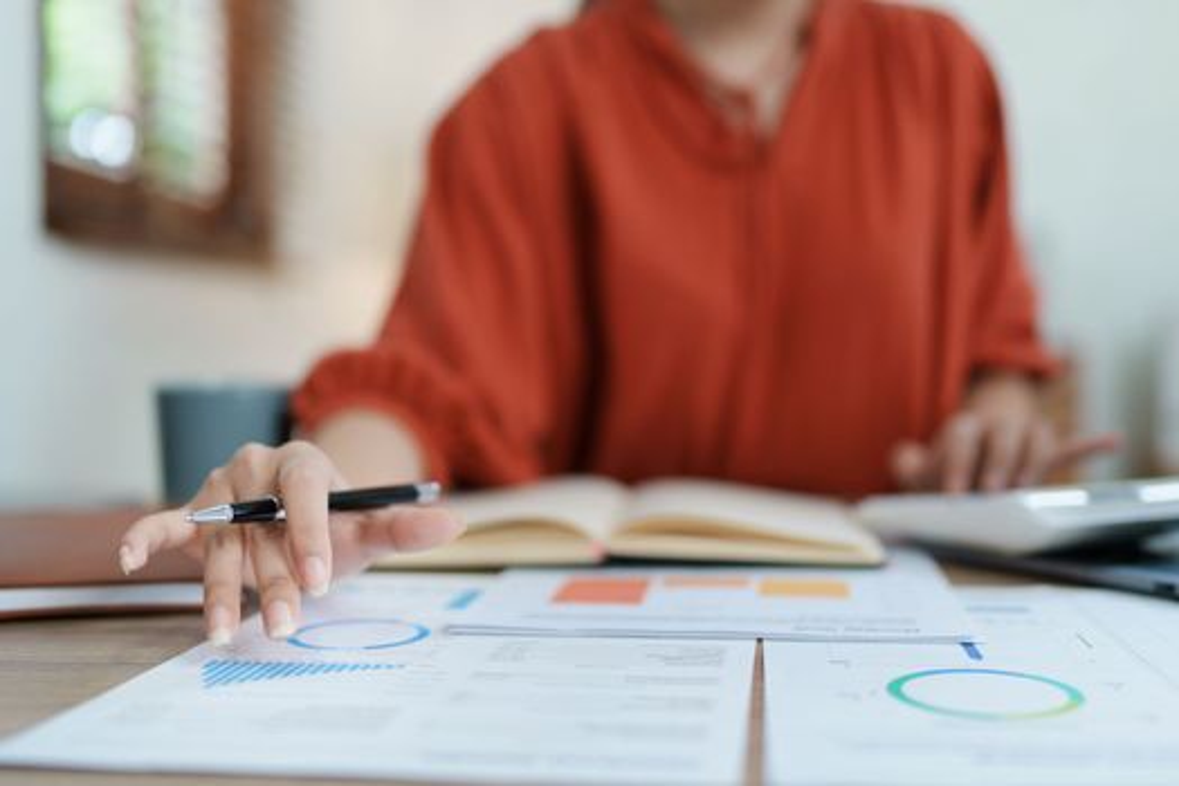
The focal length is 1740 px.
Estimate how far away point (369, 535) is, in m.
0.862
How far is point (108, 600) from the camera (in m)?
0.869
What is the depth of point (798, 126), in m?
1.395
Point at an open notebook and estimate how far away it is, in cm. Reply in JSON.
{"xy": [647, 526], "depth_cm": 102.0}
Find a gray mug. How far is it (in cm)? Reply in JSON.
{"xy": [214, 427], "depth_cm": 125.9}
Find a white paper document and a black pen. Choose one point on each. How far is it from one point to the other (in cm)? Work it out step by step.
White paper document: pixel (726, 605), depth ~ 89.1 cm
Black pen: pixel (333, 504), depth ~ 84.4 cm
Gap in the image plane ~ 20.2 cm
Depth gap = 89.1 - 84.4 = 4.7 cm
Total distance = sqrt(gap in the image plane**2 + depth gap**2) = sqrt(20.2**2 + 4.7**2) = 20.7 cm
